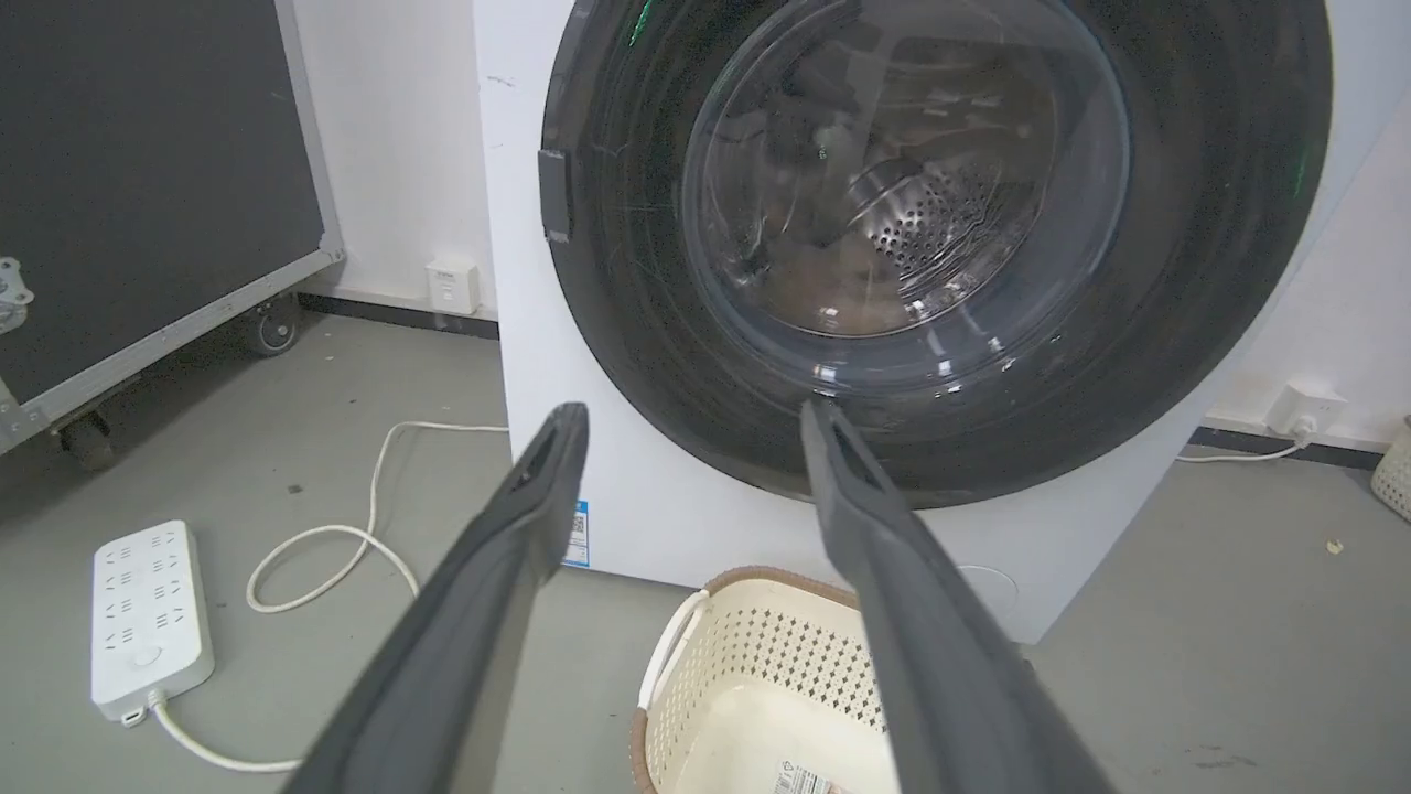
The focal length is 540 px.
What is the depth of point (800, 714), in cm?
54.3
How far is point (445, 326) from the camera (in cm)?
115.4
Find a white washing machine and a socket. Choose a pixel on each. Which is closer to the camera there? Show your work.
White washing machine: pixel (952, 213), depth ≈ 41.9 cm
Socket: pixel (1291, 409), depth ≈ 95.6 cm
Comparison: 41.9 < 95.6
Closer to the camera: white washing machine
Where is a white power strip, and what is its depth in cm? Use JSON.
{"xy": [154, 657], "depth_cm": 50.3}
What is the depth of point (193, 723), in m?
0.486
